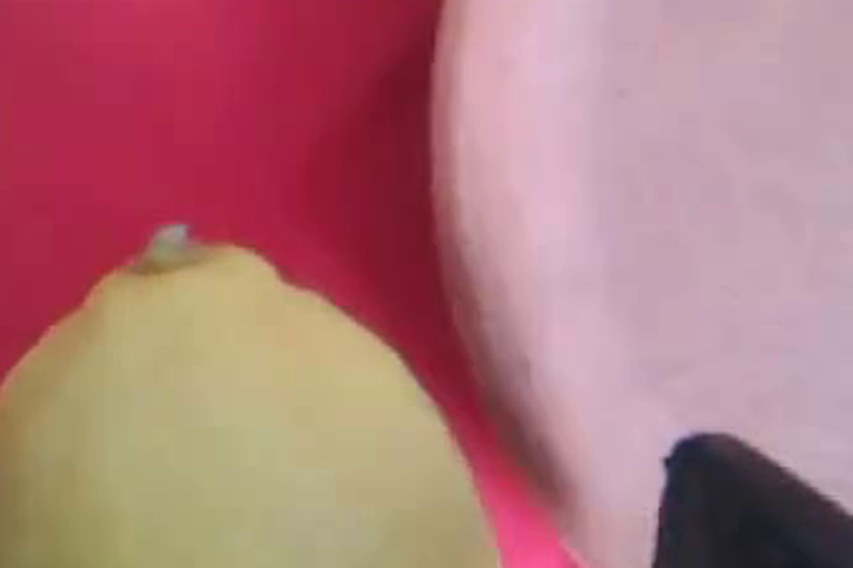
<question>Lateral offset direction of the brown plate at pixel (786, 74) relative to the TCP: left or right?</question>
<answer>Right</answer>
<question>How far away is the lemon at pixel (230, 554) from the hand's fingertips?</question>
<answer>0.6 inches</answer>
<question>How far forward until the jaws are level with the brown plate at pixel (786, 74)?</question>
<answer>1.2 inches</answer>
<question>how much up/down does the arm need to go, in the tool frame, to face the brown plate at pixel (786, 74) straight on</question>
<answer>Up by 1.4 inches</answer>
